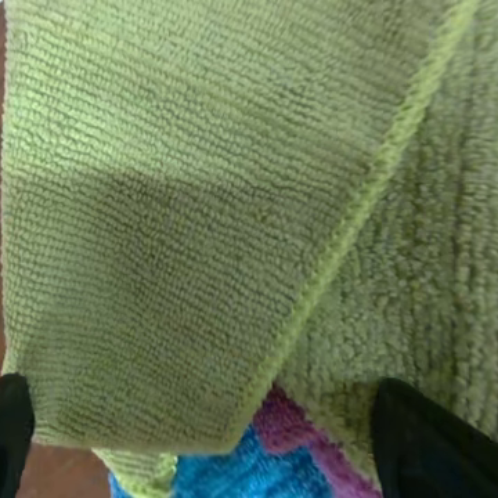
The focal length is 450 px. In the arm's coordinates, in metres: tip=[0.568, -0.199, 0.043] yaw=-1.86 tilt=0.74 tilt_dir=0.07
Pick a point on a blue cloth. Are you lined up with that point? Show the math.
Blue cloth: at (244, 475)
Going straight down, the gripper lands at: (196, 411)
Error right in the picture ≈ 0.003 m
Error up in the picture ≈ -0.018 m
Picture right, in the arm's axes = (cos(yaw), sin(yaw)) = (cos(-1.86), sin(-1.86)) = (-0.285, -0.958)
Picture up, in the arm's axes = (-sin(yaw), cos(yaw)) = (0.958, -0.285)
Move = error right × picture right + error up × picture up = 0.003 × (-0.285, -0.958) + (-0.018) × (0.958, -0.285) = (-0.018, 0.002) m
Target = tip + move = (0.568, -0.199) + (-0.018, 0.002) = (0.550, -0.197) m
Distance to move = √((-0.018)² + 0.002²) = 0.018 m
Lined up (within 0.02 m)? 0.018 < 0.02, so yes
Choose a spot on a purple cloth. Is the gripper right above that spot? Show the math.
Purple cloth: at (287, 433)
Going straight down, the gripper lands at: (196, 411)
Error right in the picture ≈ 0.017 m
Error up in the picture ≈ -0.004 m
Picture right, in the arm's axes = (cos(yaw), sin(yaw)) = (cos(-1.86), sin(-1.86)) = (-0.285, -0.958)
Picture up, in the arm's axes = (-sin(yaw), cos(yaw)) = (0.958, -0.285)
Move = error right × picture right + error up × picture up = 0.017 × (-0.285, -0.958) + (-0.004) × (0.958, -0.285) = (-0.009, -0.015) m
Target = tip + move = (0.568, -0.199) + (-0.009, -0.015) = (0.559, -0.214) m
Distance to move = √((-0.009)² + (-0.015)²) = 0.017 m
Lined up (within 0.02 m)? 0.017 < 0.02, so yes
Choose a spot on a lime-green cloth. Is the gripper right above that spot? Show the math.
Lime-green cloth: at (323, 180)
Going straight down, the gripper lands at: (196, 411)
Error right in the picture ≈ 0.029 m
Error up in the picture ≈ 0.044 m
Picture right, in the arm's axes = (cos(yaw), sin(yaw)) = (cos(-1.86), sin(-1.86)) = (-0.285, -0.958)
Picture up, in the arm's axes = (-sin(yaw), cos(yaw)) = (0.958, -0.285)
Move = error right × picture right + error up × picture up = 0.029 × (-0.285, -0.958) + 0.044 × (0.958, -0.285) = (0.034, -0.040) m
Target = tip + move = (0.568, -0.199) + (0.034, -0.040) = (0.602, -0.239) m
Distance to move = √(0.034² + (-0.040)²) = 0.052 m
Lined up (within 0.02 m)? 0.052 ≥ 0.02, so no
